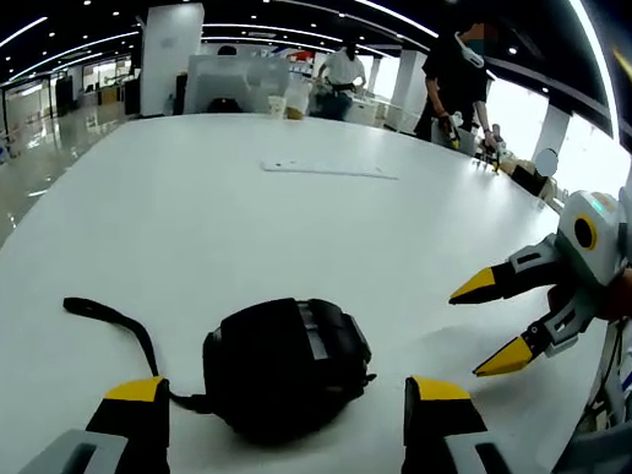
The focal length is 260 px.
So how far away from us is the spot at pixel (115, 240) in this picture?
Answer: 236 millimetres
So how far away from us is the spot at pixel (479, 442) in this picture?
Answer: 49 millimetres
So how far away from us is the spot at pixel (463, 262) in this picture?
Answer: 340 millimetres
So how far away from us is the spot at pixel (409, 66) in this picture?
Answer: 4651 millimetres
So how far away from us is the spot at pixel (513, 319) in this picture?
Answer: 262 millimetres
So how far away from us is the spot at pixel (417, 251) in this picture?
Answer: 334 millimetres
